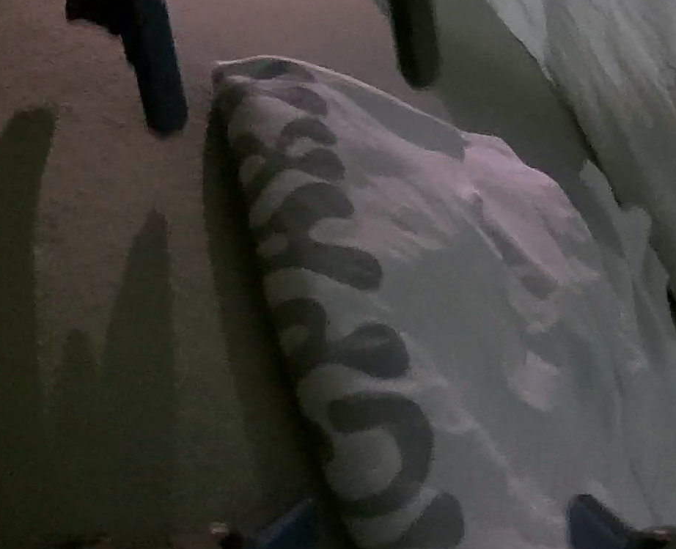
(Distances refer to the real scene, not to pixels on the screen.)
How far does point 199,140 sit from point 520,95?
41.0 centimetres

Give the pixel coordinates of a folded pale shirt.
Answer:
[452,316]

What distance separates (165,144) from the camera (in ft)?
0.74

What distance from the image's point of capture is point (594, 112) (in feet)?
1.78

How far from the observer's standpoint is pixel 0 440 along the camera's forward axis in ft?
0.43

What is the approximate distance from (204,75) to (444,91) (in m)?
0.22

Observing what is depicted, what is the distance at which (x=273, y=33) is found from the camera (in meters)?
0.33

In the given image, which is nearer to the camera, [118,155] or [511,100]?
[118,155]

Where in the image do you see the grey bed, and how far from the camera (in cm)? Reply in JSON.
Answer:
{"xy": [34, 301], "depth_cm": 15.9}

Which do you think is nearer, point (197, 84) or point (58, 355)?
point (58, 355)

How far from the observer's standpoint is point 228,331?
0.635 ft

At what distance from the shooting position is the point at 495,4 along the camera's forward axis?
0.67m

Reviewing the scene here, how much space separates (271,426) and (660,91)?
499 millimetres

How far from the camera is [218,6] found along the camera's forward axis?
0.31 metres

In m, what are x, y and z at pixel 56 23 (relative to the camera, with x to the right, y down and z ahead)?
(-0.149, -0.132, 0.231)

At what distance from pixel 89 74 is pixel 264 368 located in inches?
6.38

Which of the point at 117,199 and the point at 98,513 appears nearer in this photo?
the point at 98,513

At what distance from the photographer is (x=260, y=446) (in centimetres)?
17.5

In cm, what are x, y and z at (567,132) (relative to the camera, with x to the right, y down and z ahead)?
(24.8, -16.9, 56.2)
